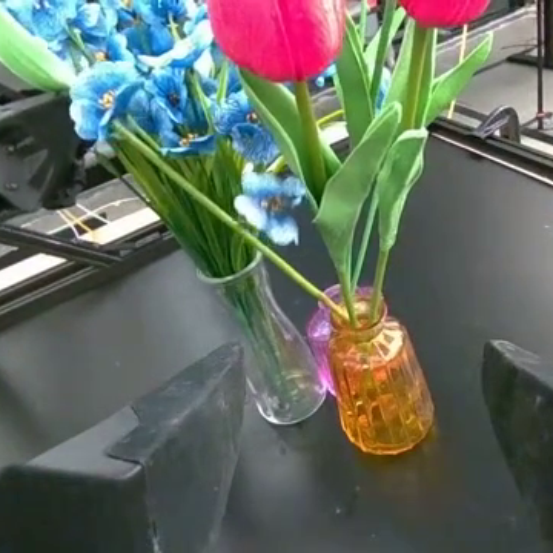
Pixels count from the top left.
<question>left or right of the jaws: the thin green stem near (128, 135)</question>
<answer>Left</answer>
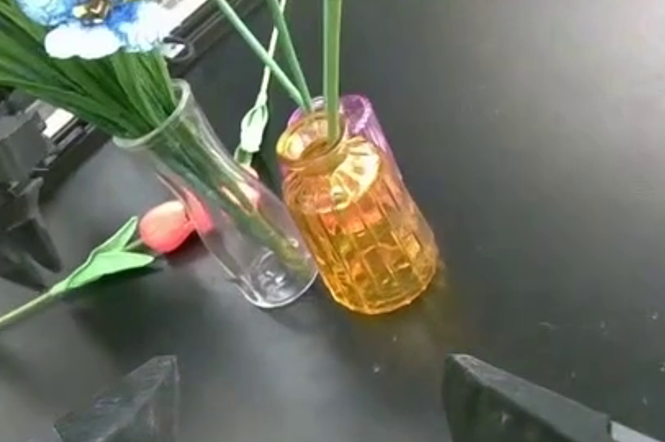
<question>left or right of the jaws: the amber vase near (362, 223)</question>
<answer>Right</answer>
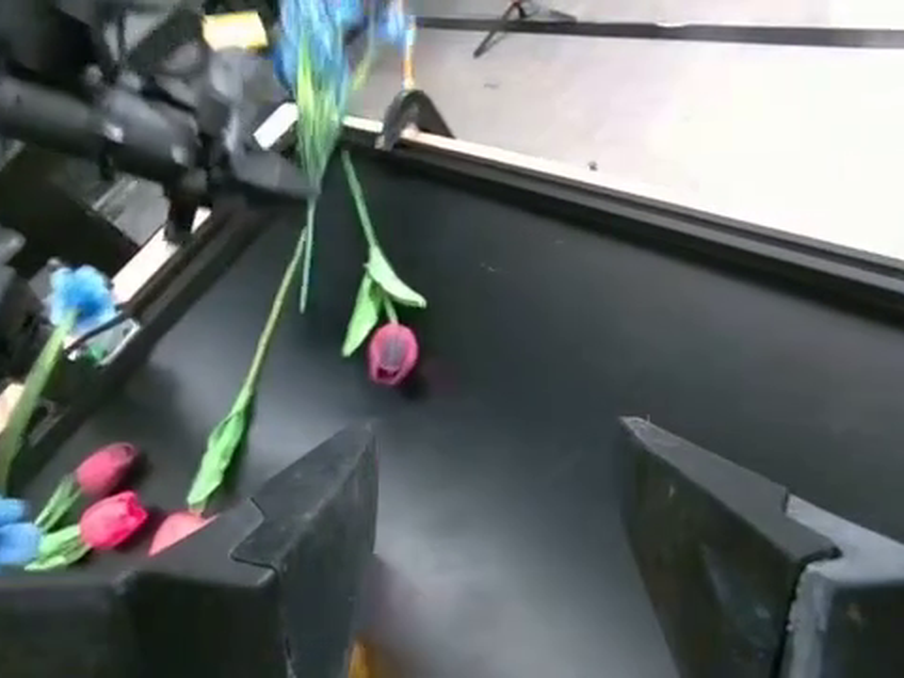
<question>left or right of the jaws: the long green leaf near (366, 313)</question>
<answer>Left</answer>
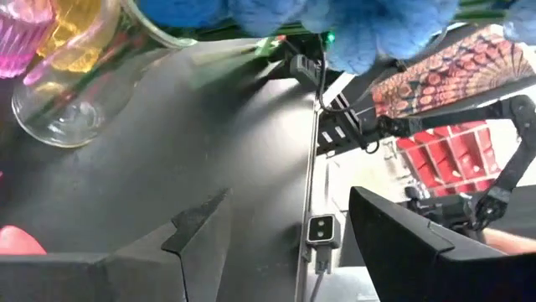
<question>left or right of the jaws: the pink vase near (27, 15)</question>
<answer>Left</answer>
